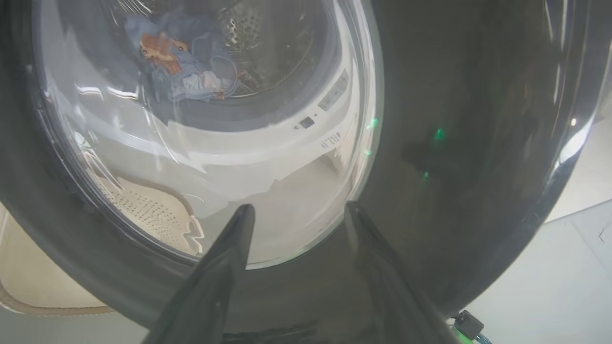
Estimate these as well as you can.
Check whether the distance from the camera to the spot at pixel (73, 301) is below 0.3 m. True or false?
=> false
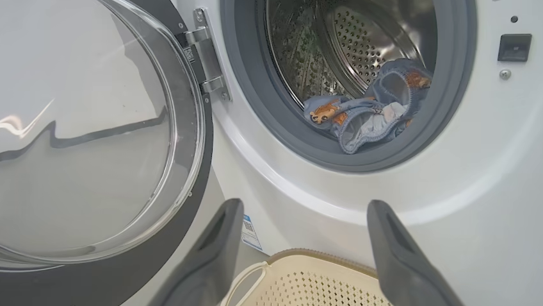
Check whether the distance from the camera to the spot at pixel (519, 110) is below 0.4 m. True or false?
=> true
